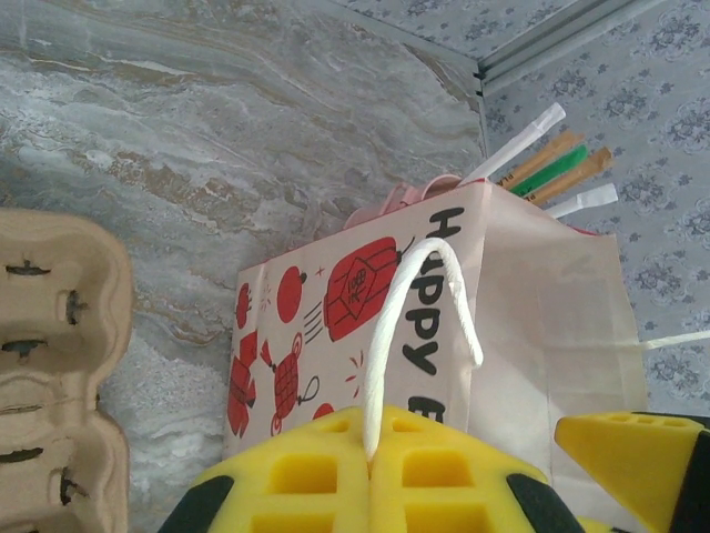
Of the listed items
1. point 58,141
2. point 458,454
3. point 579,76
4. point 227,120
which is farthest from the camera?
point 579,76

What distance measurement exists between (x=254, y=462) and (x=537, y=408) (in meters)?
0.232

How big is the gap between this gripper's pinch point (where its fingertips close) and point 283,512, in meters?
0.037

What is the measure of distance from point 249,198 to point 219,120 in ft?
0.239

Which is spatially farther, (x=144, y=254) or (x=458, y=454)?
(x=144, y=254)

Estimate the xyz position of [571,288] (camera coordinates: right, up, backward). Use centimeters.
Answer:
(11.9, -1.2, -24.5)

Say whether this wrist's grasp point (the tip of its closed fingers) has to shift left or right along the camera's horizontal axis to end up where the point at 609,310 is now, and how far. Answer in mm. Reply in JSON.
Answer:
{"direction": "right", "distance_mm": 137}

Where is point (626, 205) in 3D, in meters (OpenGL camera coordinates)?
(0.349, 0.080, -0.566)

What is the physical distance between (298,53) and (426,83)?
196 millimetres

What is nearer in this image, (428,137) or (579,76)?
(428,137)

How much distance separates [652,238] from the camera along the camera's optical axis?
1.784 feet

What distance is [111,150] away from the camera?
328mm

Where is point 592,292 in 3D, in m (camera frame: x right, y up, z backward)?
(0.129, -0.014, -0.241)

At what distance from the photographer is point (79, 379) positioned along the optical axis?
0.250 m

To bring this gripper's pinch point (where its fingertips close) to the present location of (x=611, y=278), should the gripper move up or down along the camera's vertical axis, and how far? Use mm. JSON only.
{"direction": "up", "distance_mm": 29}

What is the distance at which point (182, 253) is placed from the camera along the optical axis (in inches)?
13.78

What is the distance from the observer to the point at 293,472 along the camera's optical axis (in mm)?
71

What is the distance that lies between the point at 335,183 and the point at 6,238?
28.5 centimetres

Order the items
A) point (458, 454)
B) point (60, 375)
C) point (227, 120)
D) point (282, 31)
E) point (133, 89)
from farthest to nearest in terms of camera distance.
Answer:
point (282, 31) > point (227, 120) > point (133, 89) > point (60, 375) > point (458, 454)

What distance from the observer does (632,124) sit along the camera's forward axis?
55.6cm

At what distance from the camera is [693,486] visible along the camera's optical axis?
0.185 meters

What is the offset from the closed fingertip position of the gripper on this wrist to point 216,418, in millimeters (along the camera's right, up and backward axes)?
(-117, -86, -256)

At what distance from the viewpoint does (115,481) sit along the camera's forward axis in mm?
248

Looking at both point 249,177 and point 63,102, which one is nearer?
point 63,102

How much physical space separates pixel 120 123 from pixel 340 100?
0.747 feet

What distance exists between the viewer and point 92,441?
25.4cm

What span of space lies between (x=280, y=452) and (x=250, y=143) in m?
0.372
